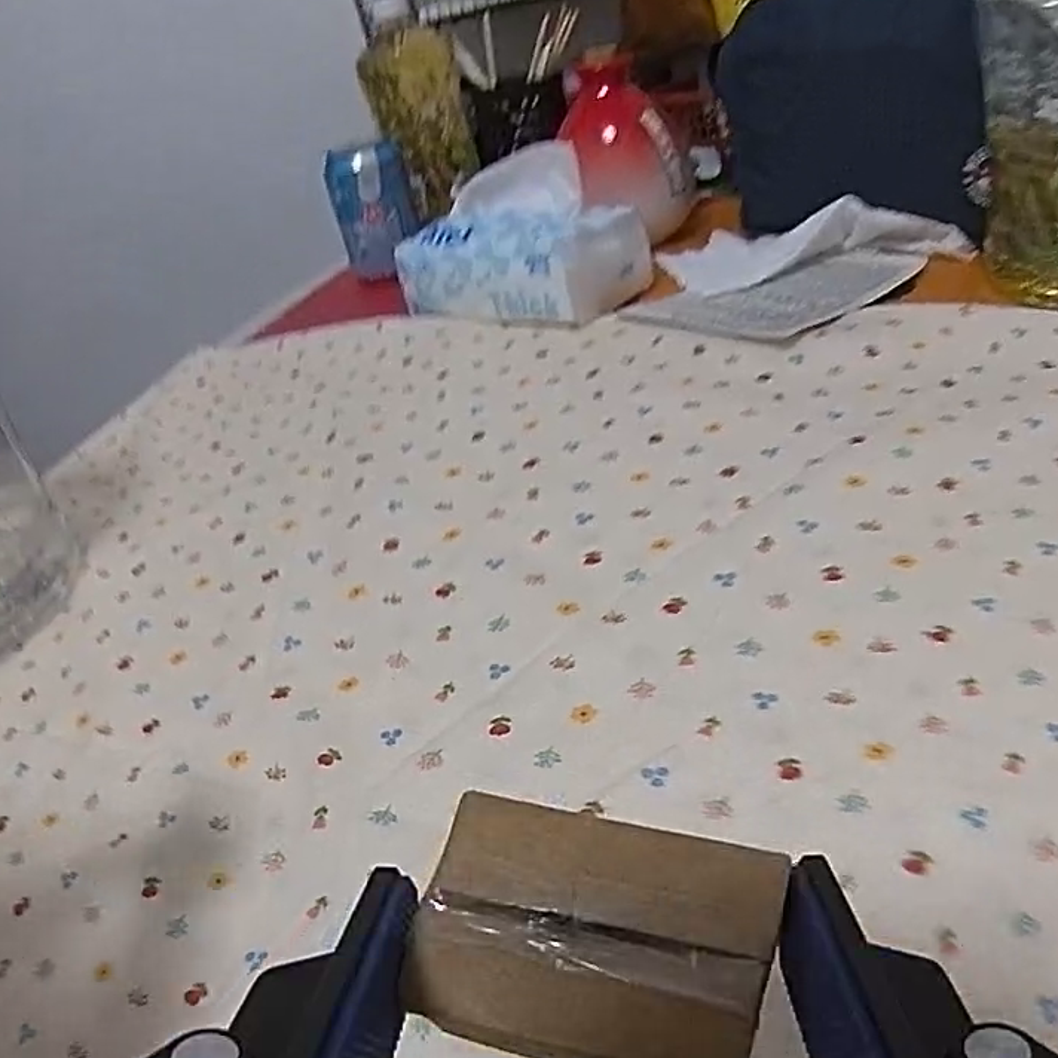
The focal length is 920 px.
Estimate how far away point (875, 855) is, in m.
0.223
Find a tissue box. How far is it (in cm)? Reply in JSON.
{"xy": [528, 260], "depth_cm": 48.5}
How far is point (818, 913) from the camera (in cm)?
10.2
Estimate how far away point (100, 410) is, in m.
1.408
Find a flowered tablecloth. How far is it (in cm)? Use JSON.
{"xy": [742, 595], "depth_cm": 30.8}
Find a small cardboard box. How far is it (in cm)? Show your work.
Location: (593, 965)
Endpoints: (418, 907), (765, 983)
Size in the image = √((765 - 418)² + (983 - 907)²) = 355 px
True size ≈ 4.5 cm
Depth = focal length · true size / size in the image = 920 · 4.5 / 355 = 11.7 cm
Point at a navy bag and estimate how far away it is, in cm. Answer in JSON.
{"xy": [853, 72], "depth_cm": 47.1}
